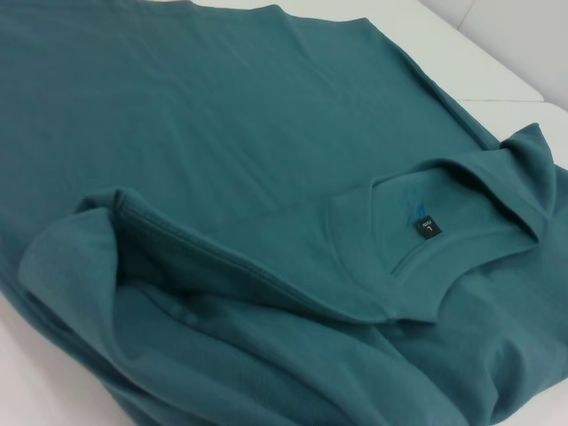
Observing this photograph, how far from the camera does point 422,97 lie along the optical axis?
23.05 inches

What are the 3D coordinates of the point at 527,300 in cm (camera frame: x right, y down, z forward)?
(16.5, 5.6, 36.2)

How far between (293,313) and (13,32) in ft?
0.879

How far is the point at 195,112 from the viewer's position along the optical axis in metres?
0.378

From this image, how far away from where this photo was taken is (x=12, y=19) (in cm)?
37.4

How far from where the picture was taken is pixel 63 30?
1.281ft

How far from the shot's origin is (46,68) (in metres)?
0.347

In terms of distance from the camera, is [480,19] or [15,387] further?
[480,19]

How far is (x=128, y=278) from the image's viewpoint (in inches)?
10.17

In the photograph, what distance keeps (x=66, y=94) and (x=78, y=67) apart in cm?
3.7

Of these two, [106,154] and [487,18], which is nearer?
[106,154]

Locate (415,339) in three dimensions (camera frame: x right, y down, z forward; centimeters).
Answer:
(7.4, 6.6, 29.3)

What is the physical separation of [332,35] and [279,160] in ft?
1.001

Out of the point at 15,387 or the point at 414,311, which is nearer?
the point at 15,387

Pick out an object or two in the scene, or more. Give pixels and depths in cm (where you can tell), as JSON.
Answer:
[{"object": "folded sleeve", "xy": [80, 248]}, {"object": "neck tag", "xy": [429, 227], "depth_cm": 38.0}]

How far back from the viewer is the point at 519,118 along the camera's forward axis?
0.666 meters

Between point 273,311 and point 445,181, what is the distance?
22.4 centimetres

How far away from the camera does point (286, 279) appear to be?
28.2 centimetres
